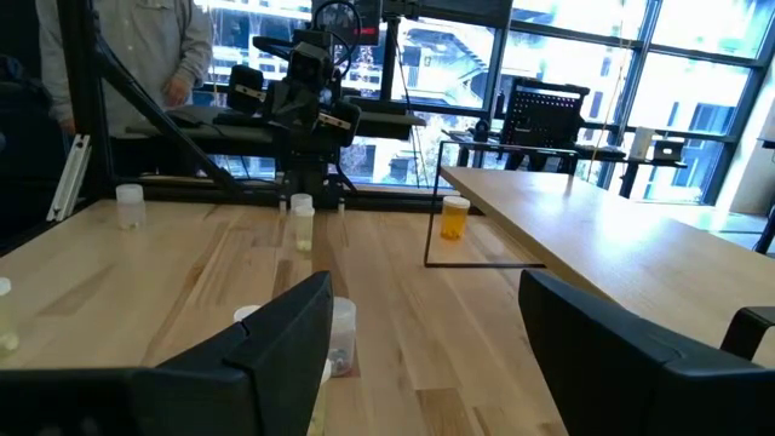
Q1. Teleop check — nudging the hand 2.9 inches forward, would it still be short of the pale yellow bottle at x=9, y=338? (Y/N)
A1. Y

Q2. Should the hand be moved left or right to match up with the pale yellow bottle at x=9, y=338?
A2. left

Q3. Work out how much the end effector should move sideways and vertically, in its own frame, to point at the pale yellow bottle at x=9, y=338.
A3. left 13.0 inches, down 5.9 inches

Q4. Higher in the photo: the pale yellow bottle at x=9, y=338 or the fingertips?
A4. the fingertips

